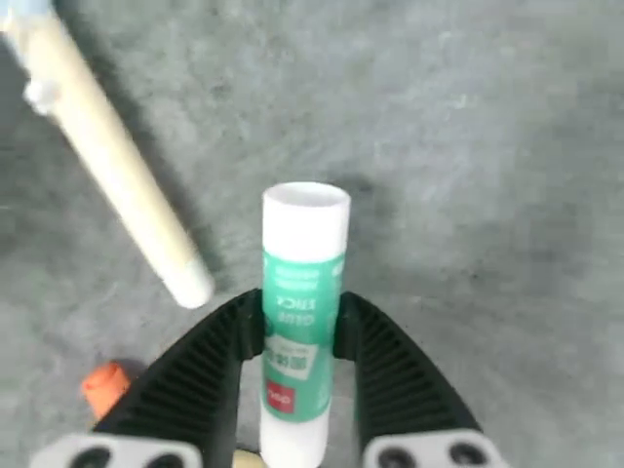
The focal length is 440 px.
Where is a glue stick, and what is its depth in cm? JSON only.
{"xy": [306, 214], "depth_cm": 10.1}
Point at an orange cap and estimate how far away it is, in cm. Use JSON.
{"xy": [104, 385], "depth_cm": 13.8}
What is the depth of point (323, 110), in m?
0.120
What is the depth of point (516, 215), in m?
0.136
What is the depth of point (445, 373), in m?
0.158
